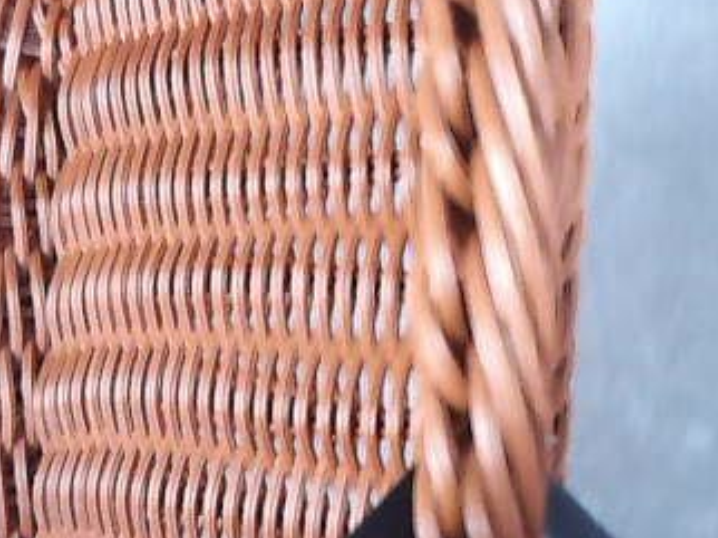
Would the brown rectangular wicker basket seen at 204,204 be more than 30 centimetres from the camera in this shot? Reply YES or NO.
NO

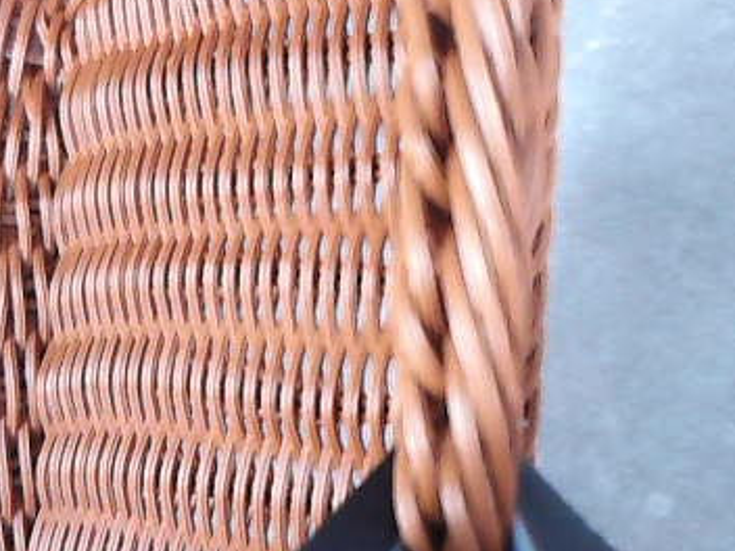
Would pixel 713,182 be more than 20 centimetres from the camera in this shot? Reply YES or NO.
YES

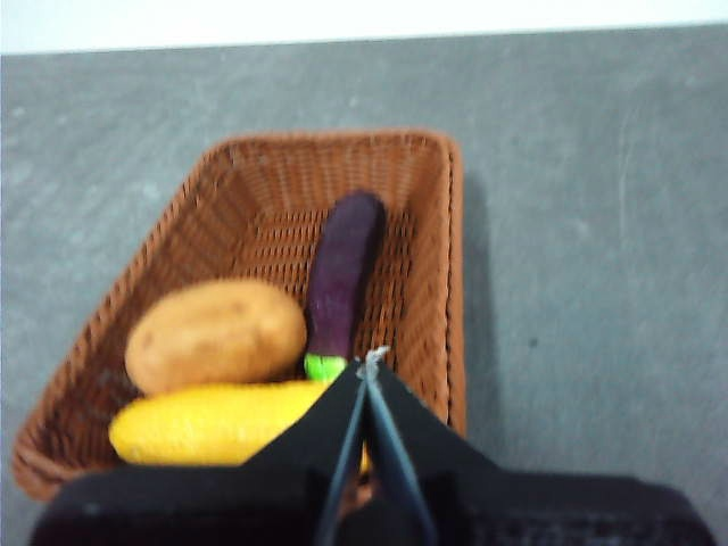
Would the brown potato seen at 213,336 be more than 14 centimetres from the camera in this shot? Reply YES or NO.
YES

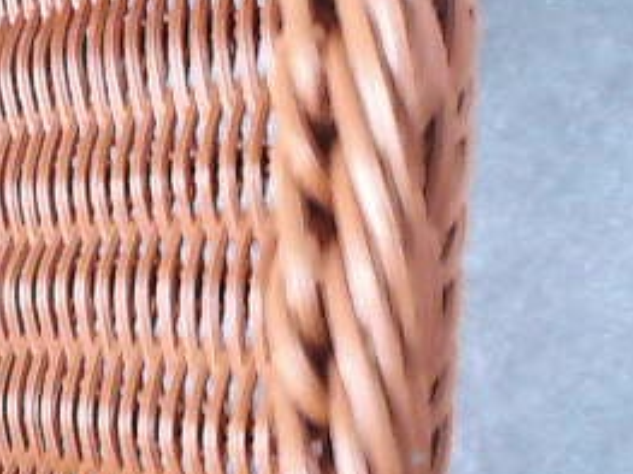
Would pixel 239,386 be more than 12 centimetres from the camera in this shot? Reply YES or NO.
YES

